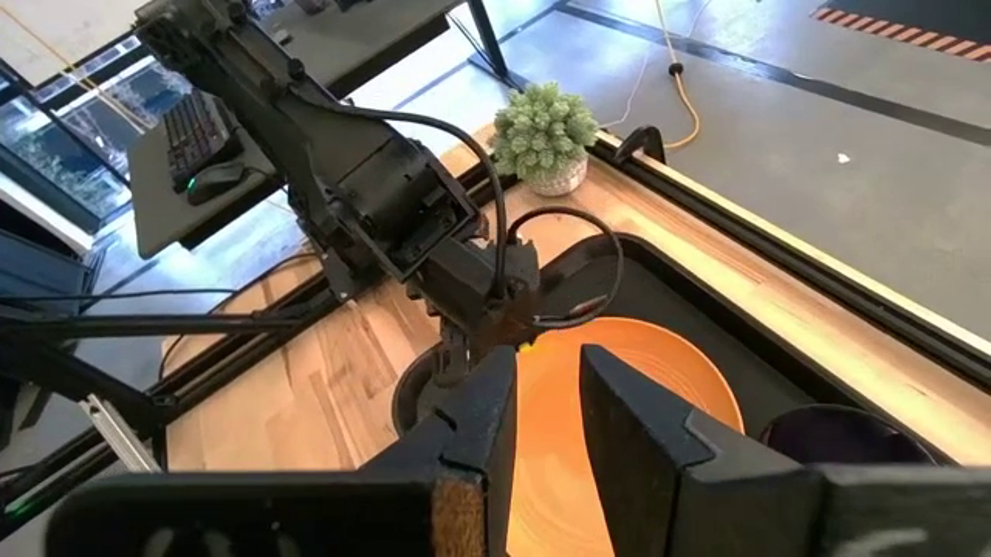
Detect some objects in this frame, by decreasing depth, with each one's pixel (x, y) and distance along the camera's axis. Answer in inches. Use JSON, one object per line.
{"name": "black computer mouse", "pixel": [212, 181], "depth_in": 36.4}
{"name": "green potted plant", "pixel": [542, 136], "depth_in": 25.3}
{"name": "black tray", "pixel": [768, 378], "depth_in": 18.4}
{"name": "orange plate", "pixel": [556, 511], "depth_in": 17.8}
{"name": "dark purple bowl", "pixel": [810, 433], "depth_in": 11.8}

